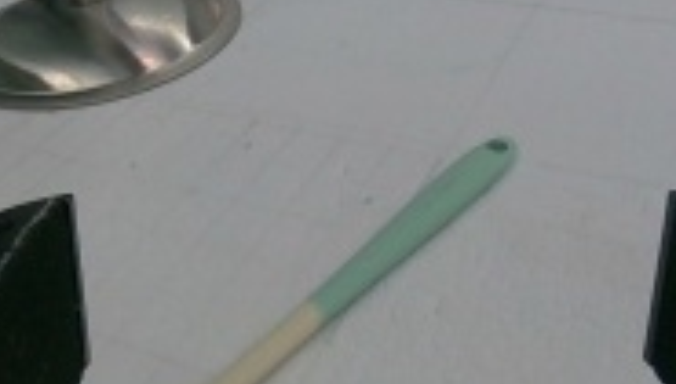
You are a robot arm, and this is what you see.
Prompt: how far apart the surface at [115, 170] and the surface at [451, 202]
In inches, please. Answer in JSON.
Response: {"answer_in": 5.0}

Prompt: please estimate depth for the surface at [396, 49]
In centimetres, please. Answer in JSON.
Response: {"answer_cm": 36.1}

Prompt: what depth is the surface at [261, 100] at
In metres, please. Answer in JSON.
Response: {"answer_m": 0.335}

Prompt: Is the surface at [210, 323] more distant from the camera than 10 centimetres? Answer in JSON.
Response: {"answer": true}

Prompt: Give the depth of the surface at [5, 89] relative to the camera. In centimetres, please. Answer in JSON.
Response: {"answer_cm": 35.1}

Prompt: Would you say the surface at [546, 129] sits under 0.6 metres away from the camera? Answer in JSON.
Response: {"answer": true}

